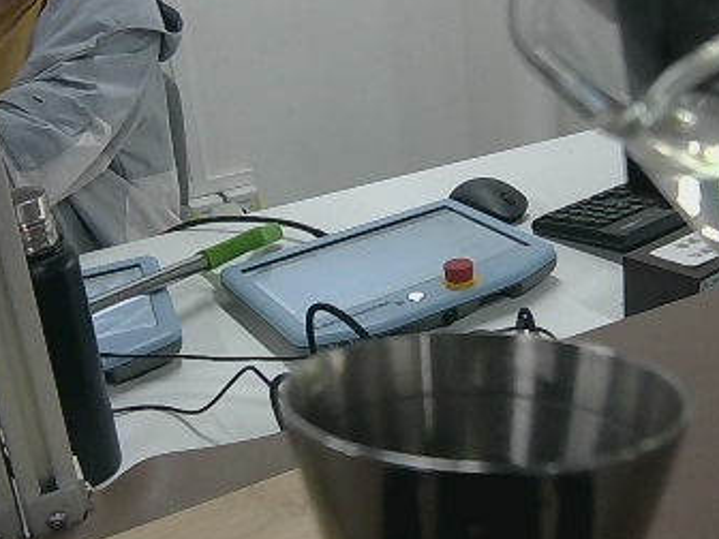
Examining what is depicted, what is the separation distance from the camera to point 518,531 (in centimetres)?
13.0

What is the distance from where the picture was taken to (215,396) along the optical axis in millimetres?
869

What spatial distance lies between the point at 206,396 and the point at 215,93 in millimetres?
1756

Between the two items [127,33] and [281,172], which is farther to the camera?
[281,172]

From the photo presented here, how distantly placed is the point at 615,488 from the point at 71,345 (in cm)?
63.9

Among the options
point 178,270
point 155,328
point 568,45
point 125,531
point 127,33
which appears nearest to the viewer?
point 568,45

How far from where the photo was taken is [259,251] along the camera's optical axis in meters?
1.125

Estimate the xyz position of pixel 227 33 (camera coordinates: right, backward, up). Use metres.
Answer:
(-0.331, -2.484, 0.595)

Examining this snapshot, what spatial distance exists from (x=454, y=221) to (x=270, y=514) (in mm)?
646

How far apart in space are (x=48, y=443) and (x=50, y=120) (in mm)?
725

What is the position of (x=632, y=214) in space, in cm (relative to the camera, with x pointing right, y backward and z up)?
(29.9, -108.2, 6.0)

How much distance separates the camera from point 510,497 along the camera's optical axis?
0.422 ft

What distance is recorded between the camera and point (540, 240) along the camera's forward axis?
1.022 m

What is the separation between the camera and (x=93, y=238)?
122.2 centimetres

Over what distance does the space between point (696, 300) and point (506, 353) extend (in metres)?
0.547

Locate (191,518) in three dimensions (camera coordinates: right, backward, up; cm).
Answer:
(-8.5, -51.9, -12.7)

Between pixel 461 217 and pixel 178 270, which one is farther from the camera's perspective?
pixel 461 217

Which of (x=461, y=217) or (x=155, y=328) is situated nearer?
(x=155, y=328)

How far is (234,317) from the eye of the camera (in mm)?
1014

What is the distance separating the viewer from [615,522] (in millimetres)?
139

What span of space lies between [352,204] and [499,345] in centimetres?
107.7

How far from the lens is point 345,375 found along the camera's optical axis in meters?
0.204

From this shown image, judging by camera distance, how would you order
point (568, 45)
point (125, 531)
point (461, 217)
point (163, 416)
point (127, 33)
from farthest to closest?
1. point (127, 33)
2. point (461, 217)
3. point (163, 416)
4. point (125, 531)
5. point (568, 45)
